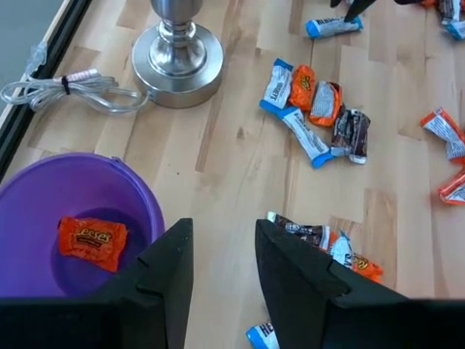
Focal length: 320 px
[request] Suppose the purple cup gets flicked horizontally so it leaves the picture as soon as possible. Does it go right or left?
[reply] left
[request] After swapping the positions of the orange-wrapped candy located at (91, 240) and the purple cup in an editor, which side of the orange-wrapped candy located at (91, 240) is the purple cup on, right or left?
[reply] right
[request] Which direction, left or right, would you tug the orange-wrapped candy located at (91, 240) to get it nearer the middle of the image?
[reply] right
